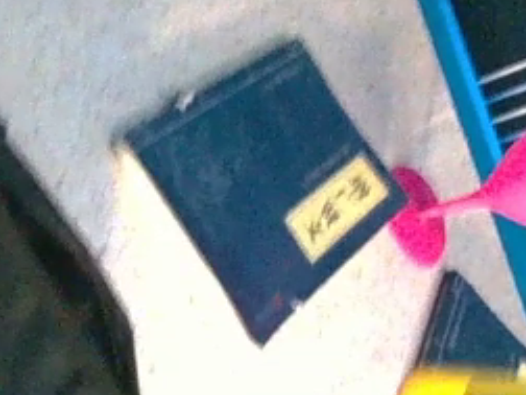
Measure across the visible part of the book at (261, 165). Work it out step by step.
Real size ≈ 12.8 cm
Edges: (210, 86), (331, 272)
Size in pixels = √((331 - 210)² + (272 - 86)²) = 222 px
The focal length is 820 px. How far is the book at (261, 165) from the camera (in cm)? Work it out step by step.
Distance from the camera = focal length × real size / size in pixels = 820 × 12.8 / 222 = 47.3 cm
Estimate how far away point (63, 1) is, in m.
0.418
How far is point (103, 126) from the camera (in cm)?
41.4
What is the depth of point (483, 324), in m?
0.583
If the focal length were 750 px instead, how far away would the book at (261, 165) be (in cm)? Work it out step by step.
Distance from the camera = focal length × real size / size in pixels = 750 × 12.8 / 222 = 43.2 cm
